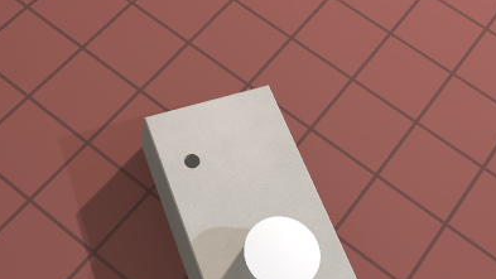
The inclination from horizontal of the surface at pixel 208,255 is 0 deg.
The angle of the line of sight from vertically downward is 29 deg.
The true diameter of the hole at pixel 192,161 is 0.6 centimeters.
